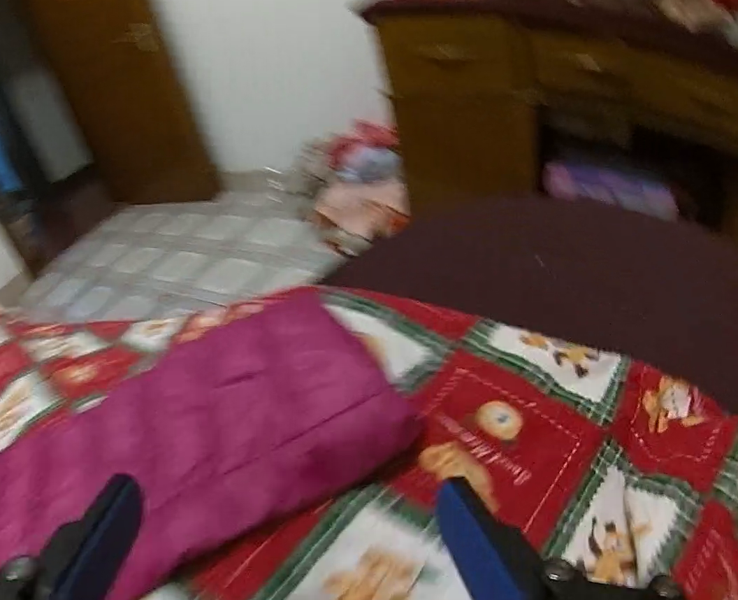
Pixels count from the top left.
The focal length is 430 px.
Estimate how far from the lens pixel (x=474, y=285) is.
The depth is 26.2 centimeters.
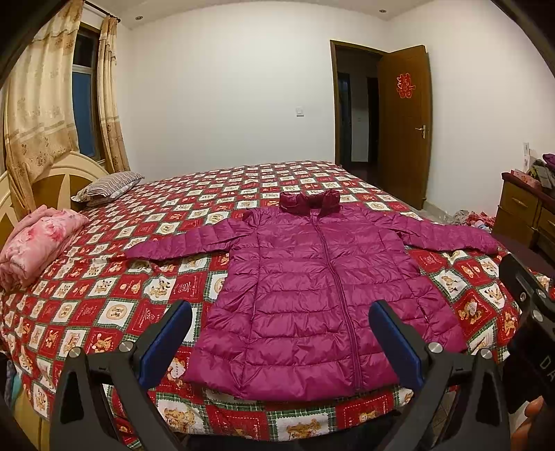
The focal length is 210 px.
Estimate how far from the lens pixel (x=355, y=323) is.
The depth is 29.2 centimeters.
